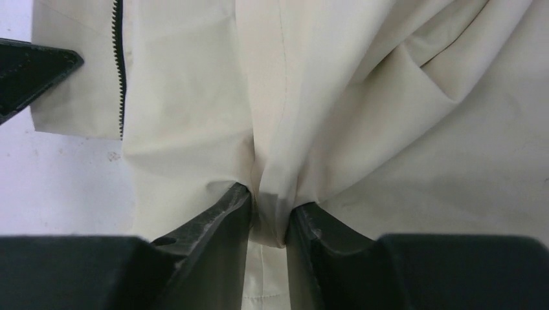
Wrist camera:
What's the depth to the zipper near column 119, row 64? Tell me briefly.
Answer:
The depth is 249 mm.
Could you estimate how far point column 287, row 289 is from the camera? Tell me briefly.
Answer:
Somewhere near 198 mm.
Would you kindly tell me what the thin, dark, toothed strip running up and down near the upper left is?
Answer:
A zipper
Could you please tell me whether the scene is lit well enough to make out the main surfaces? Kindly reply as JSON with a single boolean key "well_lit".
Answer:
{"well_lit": true}
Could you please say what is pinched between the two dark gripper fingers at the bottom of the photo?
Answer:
A fold of cream fabric
